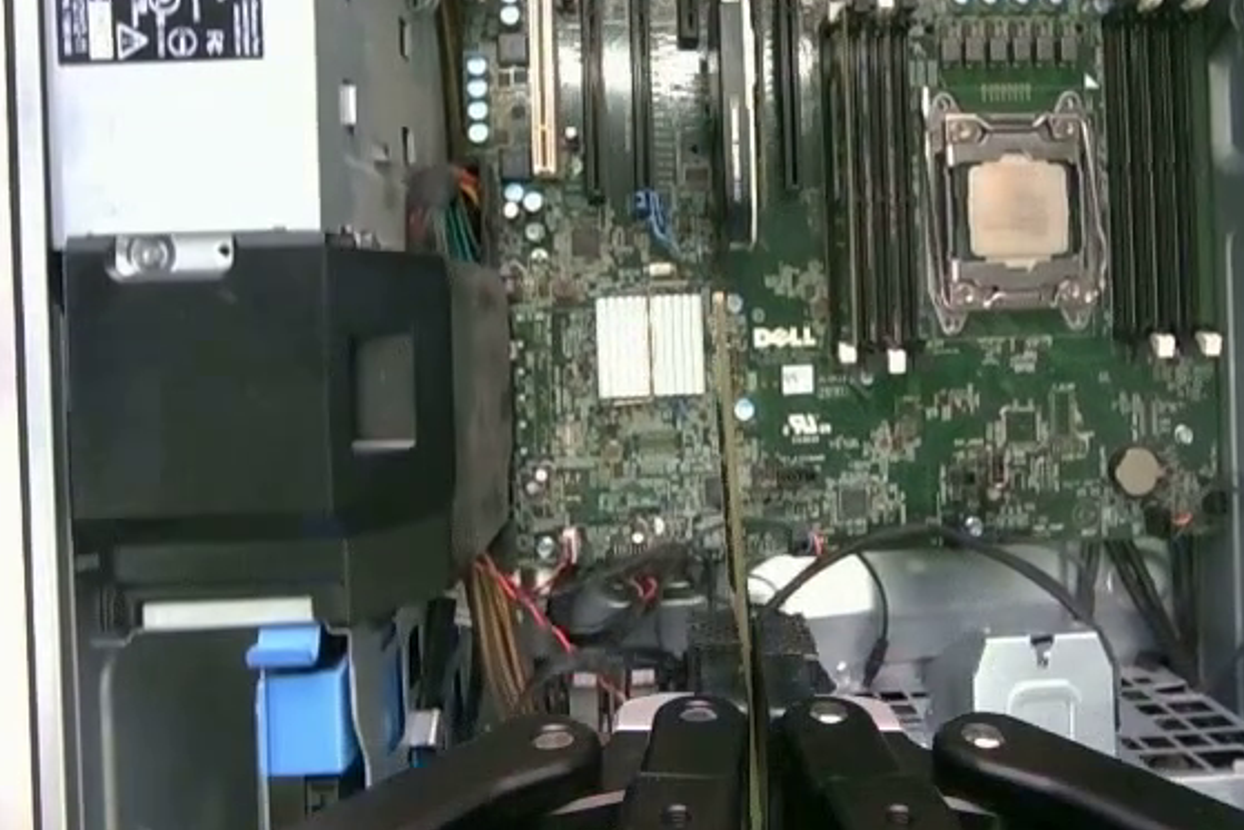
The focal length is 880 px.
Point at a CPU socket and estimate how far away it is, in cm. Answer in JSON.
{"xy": [1013, 181], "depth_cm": 37.3}
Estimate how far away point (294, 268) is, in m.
0.22
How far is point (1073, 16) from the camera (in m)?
0.38
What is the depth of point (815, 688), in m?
0.14
